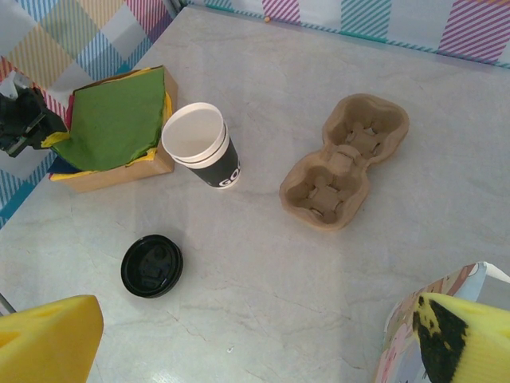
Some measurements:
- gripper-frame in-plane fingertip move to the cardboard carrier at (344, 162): right by 12.2 cm, then down by 7.6 cm
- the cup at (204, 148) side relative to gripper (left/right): left
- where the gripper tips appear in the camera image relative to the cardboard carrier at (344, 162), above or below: below
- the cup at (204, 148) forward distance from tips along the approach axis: 35.0 cm
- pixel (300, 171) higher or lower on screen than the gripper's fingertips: higher
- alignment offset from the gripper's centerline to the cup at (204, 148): left by 6.8 cm, then down by 6.5 cm
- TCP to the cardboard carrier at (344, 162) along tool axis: 32.7 cm
